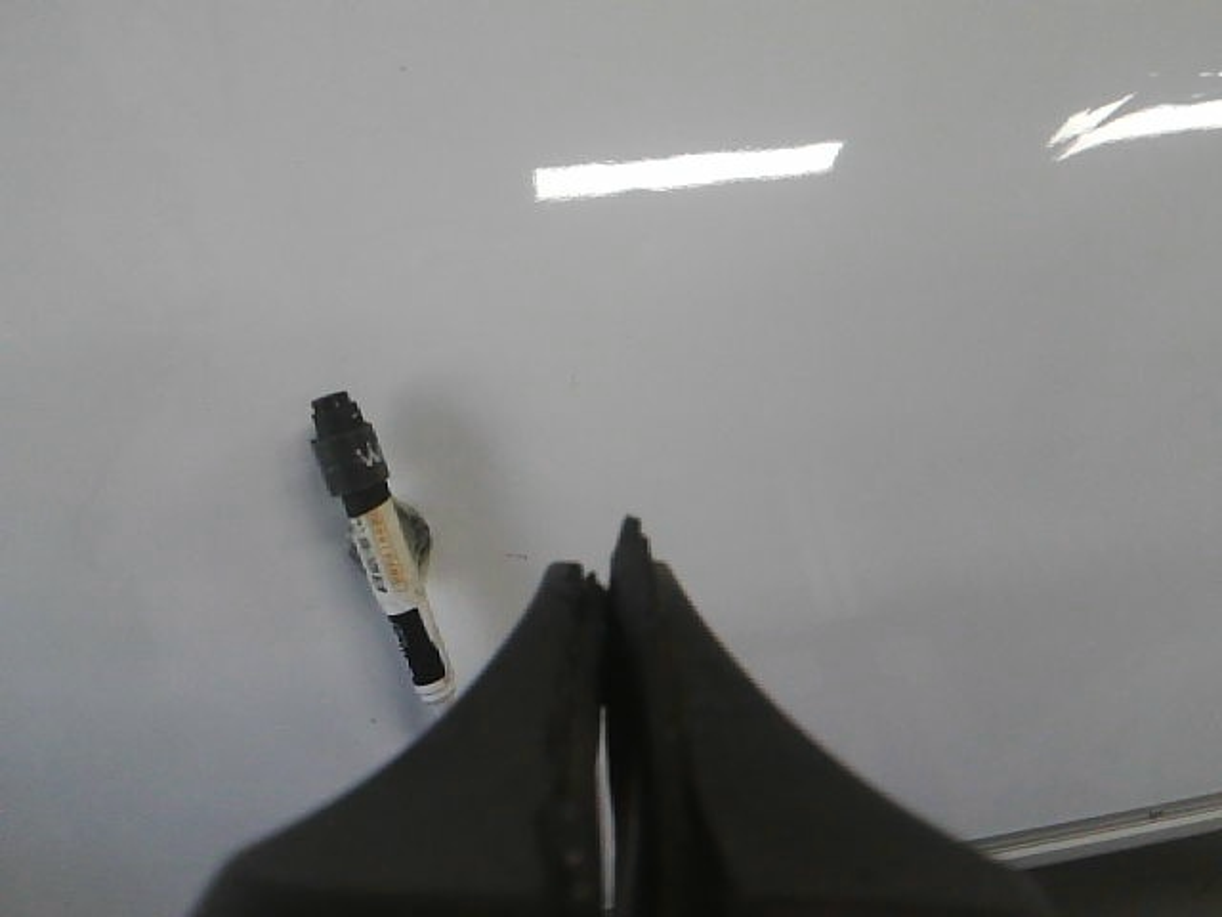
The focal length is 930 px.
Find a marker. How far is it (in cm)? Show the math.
Position in the image: (346, 447)
Edge pixels: (358, 557), (405, 540)
Apparent size = √((405 - 358)² + (557 - 540)²) = 50 px
True size ≈ 1.7 cm
Depth = focal length × true size / apparent size = 930 × 1.7 / 50 = 31.6 cm
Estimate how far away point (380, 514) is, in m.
0.329
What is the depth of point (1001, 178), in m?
0.364
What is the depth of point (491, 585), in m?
0.365
